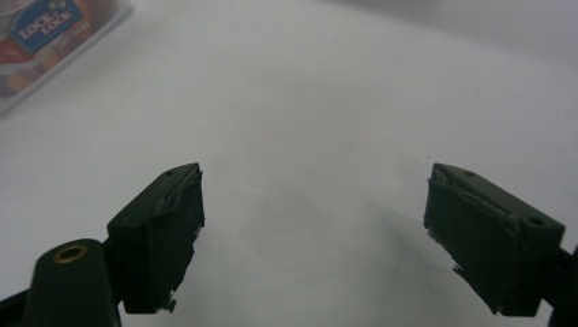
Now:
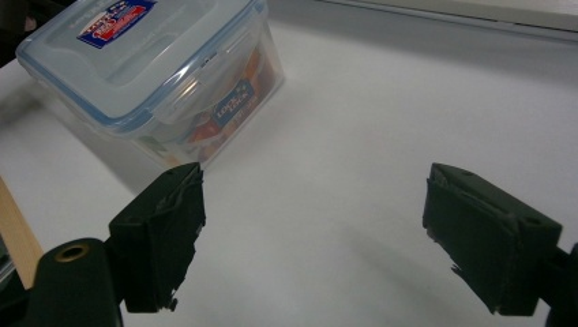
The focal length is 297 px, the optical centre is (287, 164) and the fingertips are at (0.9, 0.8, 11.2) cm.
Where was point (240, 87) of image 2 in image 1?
[56, 3]
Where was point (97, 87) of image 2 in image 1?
out of view
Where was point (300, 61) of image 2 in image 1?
out of view
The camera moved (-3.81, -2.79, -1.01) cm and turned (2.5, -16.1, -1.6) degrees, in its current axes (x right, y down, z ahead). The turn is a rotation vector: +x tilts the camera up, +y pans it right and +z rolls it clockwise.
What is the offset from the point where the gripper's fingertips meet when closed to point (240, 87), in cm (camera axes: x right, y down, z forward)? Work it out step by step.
In image 1: (56, 3)
Lens distortion: small
Corrected for the turn = (56, 3) rotated by (-2.5, 16.1, 1.6) degrees = (175, 37)
Shift in x = 175 − 240 = -65 px
Pixels from centre = 175 − 287 = -112 px
Depth = (focal length × move right − pixels from centre × move ahead) ÷ shift = (297 × (-3.81) − (-112) × (-1.01)) ÷ (-65) = (-1131.57 − 113.12) ÷ (-65) = -1244.69 ÷ (-65) = 19.1 cm
Right of the camera = (x − centre x) × depth ÷ focal length = (240 − 287) × 19.1 ÷ 297 = -3.0 cm
Down from the camera = (y − centre y) × depth ÷ focal length = (87 − 164) × 19.1 ÷ 297 = -5.0 cm
Offset = (right, down, depth) − fingertips = (-3.0, -5.0, 19.1) − (0.9, 0.8, 11.2) = (-3.9, -5.8, 7.9) cm
Between the fingers? no
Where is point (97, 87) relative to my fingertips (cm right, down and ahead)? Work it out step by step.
In image 1: out of view, so can't triangulate
Depth ≈ 16.6 cm
Right of the camera ≈ -10.8 cm
Down from the camera ≈ -4.3 cm
Offset = (right, down, depth) − fingertips = (-10.8, -4.3, 16.6) − (0.9, 0.8, 11.2) = (-11.7, -5.1, 5.4) cm
Between the fingers? no
